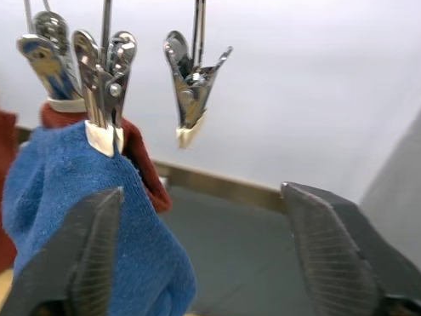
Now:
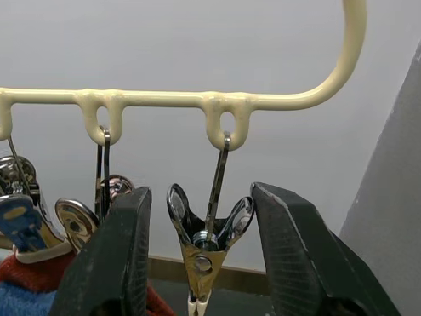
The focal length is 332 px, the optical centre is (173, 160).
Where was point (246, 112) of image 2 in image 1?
moved
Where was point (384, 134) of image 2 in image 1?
out of view
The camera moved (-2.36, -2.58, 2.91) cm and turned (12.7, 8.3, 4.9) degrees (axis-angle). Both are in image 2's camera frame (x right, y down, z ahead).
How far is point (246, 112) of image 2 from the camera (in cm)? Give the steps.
Match in image 1: it moved, so can't triangulate
Depth ≈ 12.6 cm
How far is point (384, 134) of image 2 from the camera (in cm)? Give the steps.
Match in image 1: out of view, so can't triangulate
Depth ≈ 75.8 cm
